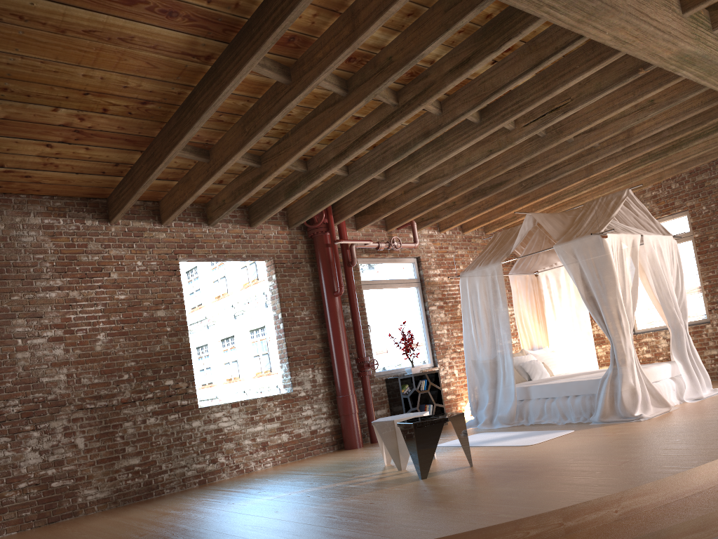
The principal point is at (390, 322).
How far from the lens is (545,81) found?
5939 millimetres

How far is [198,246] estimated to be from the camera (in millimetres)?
7584

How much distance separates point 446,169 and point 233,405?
3.93 meters

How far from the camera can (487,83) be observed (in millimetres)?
5729

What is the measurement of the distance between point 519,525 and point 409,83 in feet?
13.1

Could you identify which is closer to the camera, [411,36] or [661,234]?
[411,36]

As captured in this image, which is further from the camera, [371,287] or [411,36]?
[371,287]

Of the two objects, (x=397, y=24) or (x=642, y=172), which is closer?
(x=397, y=24)

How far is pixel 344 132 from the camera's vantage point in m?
6.45

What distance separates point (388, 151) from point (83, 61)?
3.24 m

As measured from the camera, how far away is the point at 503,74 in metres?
5.59

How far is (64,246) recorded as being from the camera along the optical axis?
21.7 feet

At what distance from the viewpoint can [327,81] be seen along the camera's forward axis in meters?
5.18

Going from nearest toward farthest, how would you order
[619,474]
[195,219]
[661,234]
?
[619,474] → [195,219] → [661,234]

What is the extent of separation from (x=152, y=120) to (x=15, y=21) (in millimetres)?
1569

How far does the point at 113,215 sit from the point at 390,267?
4.20m

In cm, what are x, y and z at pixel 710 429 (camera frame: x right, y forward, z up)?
(283, 544, -94)

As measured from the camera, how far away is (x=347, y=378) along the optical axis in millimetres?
8330

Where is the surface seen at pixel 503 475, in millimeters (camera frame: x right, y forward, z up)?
(913, 4923, -1212)

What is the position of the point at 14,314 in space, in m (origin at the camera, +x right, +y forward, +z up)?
(-3.77, 6.21, 0.09)

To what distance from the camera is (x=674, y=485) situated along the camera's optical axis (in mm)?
4043

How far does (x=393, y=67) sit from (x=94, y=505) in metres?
5.20

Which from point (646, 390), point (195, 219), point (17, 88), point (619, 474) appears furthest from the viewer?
point (195, 219)
